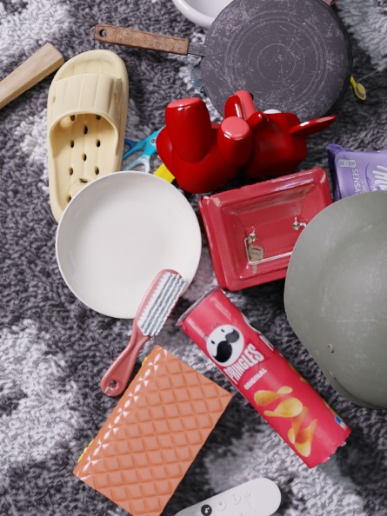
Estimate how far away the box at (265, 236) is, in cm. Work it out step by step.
Edges: (205, 235), (332, 202)
True size across the view ≈ 16.4 cm
Size in pixels = √((332 − 205)² + (235 − 202)²) = 131 px
Focal length ≈ 800 px
Depth = focal length × true size ÷ size in pixels = 800 × 16.4 ÷ 131 = 100.2 cm
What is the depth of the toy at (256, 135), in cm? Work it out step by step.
Edges: (155, 144), (335, 118)
True size across the view ≈ 22.6 cm
Size in pixels = √((335 − 155)² + (144 − 118)²) = 182 px
Depth = focal length × true size ÷ size in pixels = 800 × 22.6 ÷ 182 = 99.3 cm
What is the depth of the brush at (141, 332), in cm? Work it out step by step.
Edges: (177, 272), (104, 393)
True size across the view ≈ 17.1 cm
Size in pixels = √((177 − 104)² + (393 − 272)²) = 141 px
Depth = focal length × true size ÷ size in pixels = 800 × 17.1 ÷ 141 = 97.0 cm
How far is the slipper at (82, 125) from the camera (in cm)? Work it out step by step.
Edges: (62, 65), (61, 216)
True size across the view ≈ 19.7 cm
Size in pixels = √((62 − 61)² + (216 − 65)²) = 151 px
Depth = focal length × true size ÷ size in pixels = 800 × 19.7 ÷ 151 = 104.4 cm
